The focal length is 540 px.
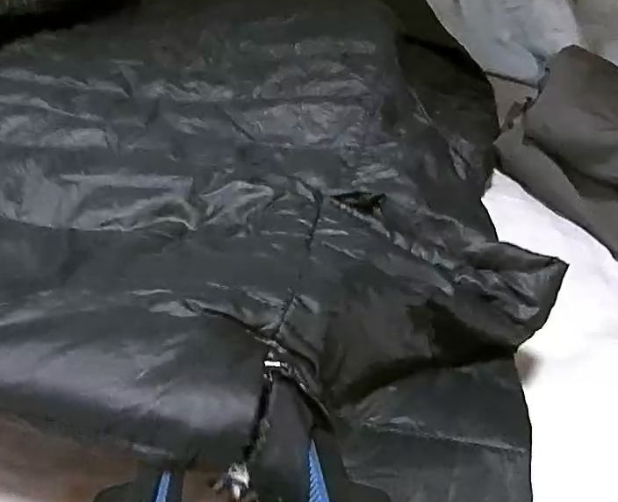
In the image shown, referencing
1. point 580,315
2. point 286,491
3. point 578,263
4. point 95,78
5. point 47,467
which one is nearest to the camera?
point 286,491

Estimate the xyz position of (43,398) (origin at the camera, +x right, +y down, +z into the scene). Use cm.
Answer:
(-6.8, 3.8, 12.4)

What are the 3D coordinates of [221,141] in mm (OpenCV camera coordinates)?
(-51, -66, 317)

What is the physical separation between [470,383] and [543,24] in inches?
22.10

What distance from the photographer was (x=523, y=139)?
1.220 feet

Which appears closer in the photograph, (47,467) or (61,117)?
(47,467)

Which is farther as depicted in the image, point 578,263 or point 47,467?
point 578,263

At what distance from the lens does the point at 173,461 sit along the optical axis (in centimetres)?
12.3

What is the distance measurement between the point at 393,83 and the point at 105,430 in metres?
0.30

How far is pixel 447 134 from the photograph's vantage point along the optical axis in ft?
1.20

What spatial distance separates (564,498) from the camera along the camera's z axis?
0.18 m

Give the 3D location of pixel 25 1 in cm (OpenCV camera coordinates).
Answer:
(-25.6, -24.4, 41.9)

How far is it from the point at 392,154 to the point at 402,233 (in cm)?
9.5

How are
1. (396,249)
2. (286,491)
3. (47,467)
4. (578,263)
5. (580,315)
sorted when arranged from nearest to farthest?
1. (286,491)
2. (47,467)
3. (396,249)
4. (580,315)
5. (578,263)

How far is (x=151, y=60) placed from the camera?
395mm

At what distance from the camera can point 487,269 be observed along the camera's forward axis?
8.86 inches

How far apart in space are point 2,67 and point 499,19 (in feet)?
1.87

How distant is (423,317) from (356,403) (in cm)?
4.4

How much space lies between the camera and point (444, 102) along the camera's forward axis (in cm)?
42.4

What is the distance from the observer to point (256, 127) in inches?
12.98

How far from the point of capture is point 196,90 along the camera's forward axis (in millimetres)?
360

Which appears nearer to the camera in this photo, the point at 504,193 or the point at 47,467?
the point at 47,467

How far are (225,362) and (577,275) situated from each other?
10.11 inches
